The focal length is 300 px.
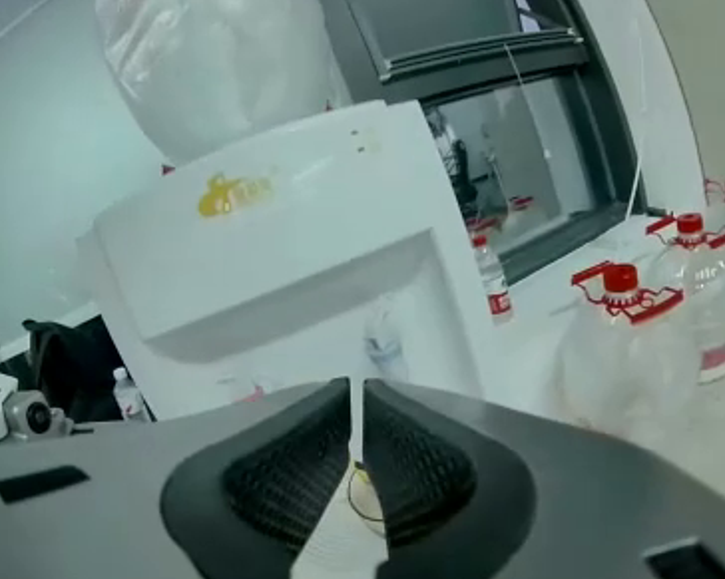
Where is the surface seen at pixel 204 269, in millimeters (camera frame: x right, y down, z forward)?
(-115, -12, 204)

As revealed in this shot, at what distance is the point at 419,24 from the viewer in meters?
0.776

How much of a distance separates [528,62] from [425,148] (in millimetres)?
999

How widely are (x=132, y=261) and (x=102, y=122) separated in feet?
3.169

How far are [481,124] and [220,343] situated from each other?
1417 millimetres

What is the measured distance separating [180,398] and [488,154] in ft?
4.896

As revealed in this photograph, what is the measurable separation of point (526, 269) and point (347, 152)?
0.923 m

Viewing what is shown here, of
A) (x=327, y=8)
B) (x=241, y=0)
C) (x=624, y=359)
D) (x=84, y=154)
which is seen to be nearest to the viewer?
(x=241, y=0)

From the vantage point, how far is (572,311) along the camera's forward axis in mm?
680

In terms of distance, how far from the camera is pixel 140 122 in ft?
0.732

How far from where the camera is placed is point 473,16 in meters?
0.810

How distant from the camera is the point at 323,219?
0.683 feet

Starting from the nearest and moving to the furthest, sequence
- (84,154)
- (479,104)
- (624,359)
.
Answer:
1. (624,359)
2. (84,154)
3. (479,104)

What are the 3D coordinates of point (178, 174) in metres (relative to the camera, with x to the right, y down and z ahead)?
(-0.135, -0.080, 0.186)

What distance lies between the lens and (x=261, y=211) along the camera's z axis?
0.200 meters

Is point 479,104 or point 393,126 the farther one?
point 479,104

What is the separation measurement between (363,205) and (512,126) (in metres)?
1.462

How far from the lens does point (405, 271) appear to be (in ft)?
0.834

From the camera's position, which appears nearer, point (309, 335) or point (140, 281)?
point (140, 281)

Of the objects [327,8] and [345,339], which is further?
[327,8]

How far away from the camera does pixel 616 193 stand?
1.023 metres

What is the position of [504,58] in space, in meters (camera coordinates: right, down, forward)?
(0.480, -0.733, 0.750)

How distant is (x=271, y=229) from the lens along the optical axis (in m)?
0.204
